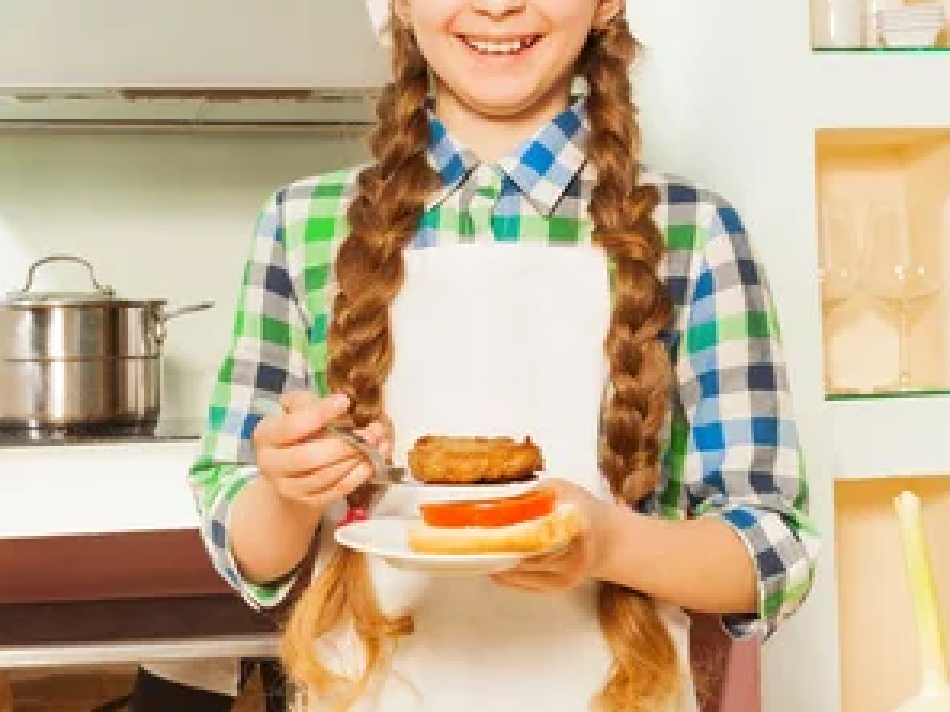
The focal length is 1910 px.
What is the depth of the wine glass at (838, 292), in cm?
297.3
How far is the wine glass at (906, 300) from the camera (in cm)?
301.2
